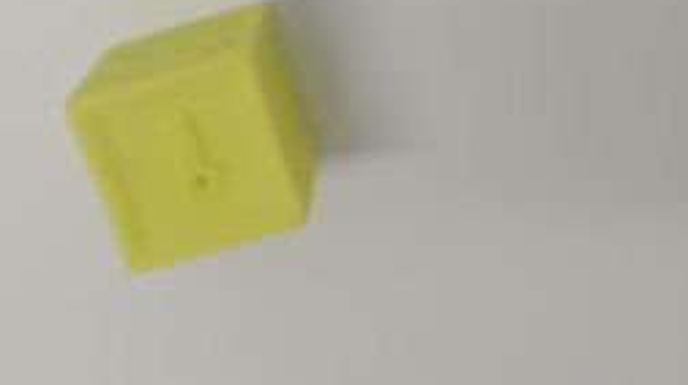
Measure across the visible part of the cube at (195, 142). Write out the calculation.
Physical size ≈ 6.7 cm
Endpoints: (162, 34), (229, 248)
Size in the image = √((229 − 162)² + (248 − 34)²) = 224 px
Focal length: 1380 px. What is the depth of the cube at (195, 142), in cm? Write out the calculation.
Depth = focal length × physical size / size in the image = 1380 × 6.7 / 224 = 41.3 cm
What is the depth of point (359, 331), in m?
0.448
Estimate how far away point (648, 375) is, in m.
0.448
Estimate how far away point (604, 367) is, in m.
0.448
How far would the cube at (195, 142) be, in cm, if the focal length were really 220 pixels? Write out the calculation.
Depth = focal length × physical size / size in the image = 220 × 6.7 / 224 = 6.6 cm
